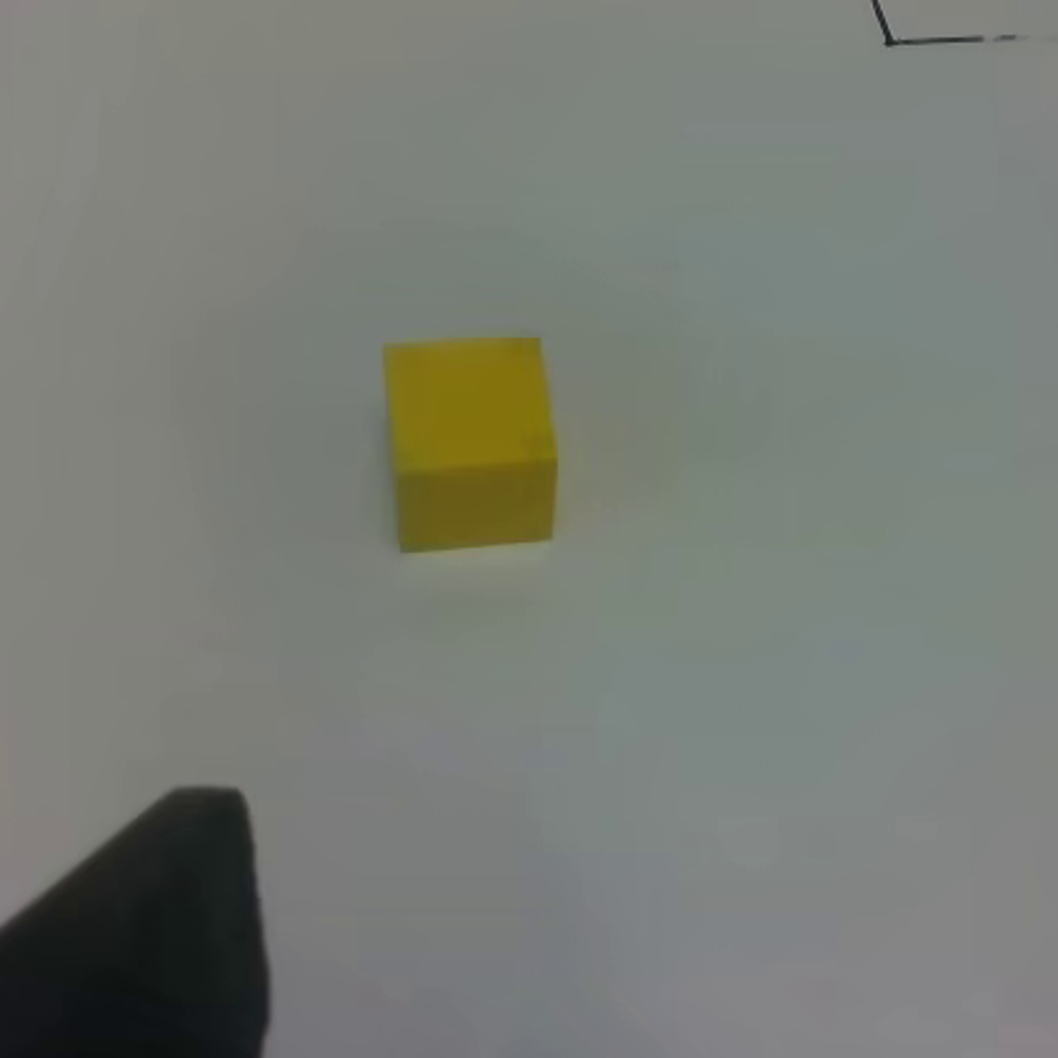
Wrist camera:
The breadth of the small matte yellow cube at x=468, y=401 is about 3.8 centimetres.
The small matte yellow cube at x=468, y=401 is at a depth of 36.8 centimetres.
